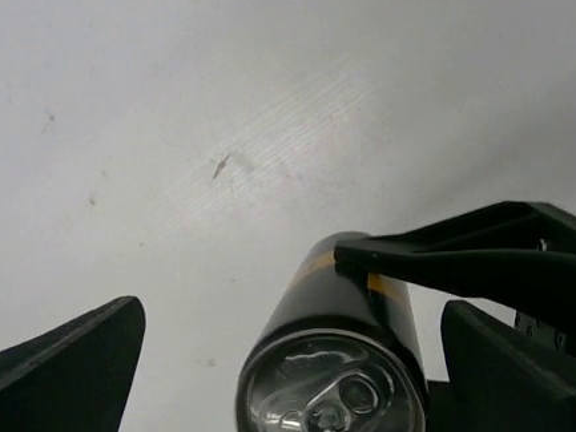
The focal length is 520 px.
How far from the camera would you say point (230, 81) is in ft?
1.560

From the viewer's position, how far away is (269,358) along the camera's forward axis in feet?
0.474

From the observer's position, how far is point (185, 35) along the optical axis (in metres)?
0.479

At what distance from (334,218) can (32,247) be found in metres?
0.299

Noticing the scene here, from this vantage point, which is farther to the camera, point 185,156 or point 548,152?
point 185,156

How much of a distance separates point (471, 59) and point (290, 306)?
35.6cm

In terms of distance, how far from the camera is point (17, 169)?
0.515 meters

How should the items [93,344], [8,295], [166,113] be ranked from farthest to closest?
[8,295], [166,113], [93,344]

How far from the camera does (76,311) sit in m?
0.518

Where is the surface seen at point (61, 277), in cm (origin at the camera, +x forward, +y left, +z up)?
(51.8, 22.2, -6.1)

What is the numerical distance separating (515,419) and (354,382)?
5.4cm

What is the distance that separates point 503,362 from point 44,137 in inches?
19.83

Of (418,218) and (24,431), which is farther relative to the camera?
(418,218)

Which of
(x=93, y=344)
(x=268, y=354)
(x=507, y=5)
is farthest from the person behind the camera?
(x=507, y=5)

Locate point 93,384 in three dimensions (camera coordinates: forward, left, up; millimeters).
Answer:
(118, 44, -38)

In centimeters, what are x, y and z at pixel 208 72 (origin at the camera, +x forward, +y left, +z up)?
(47.8, 7.1, 12.8)

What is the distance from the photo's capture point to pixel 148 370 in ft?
1.675

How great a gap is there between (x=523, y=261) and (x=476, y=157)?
1.039ft

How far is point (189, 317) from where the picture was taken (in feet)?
1.638

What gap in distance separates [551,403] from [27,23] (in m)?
0.550

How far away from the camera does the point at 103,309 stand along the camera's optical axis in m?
0.134

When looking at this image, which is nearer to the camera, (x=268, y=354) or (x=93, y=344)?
(x=93, y=344)

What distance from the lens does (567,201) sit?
43.3 cm
